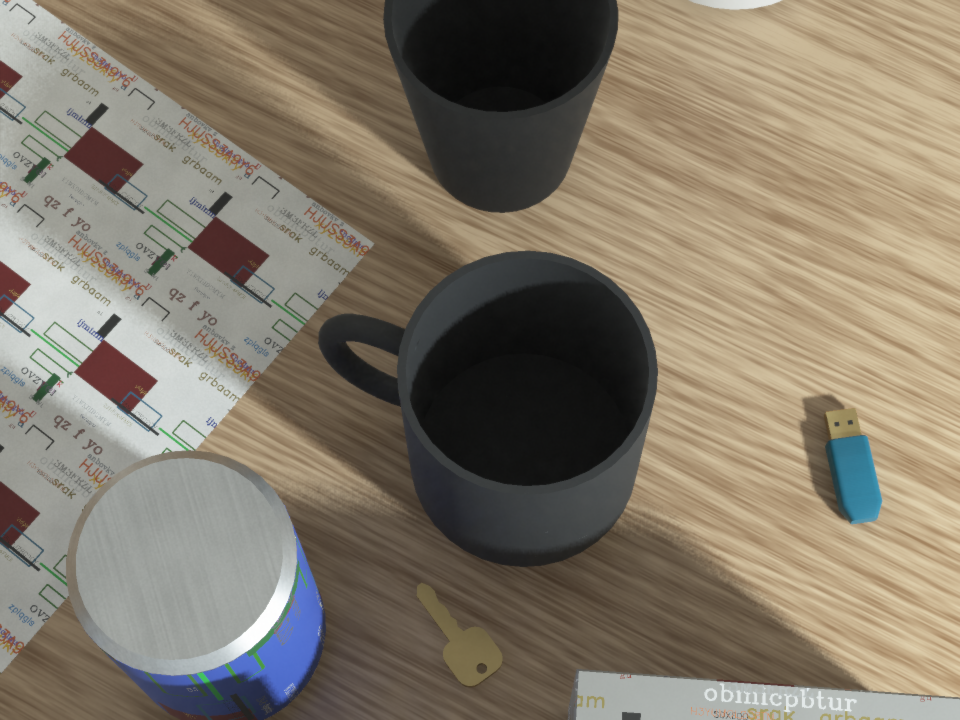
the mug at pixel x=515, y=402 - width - 0.10 m
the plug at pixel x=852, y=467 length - 0.05 m
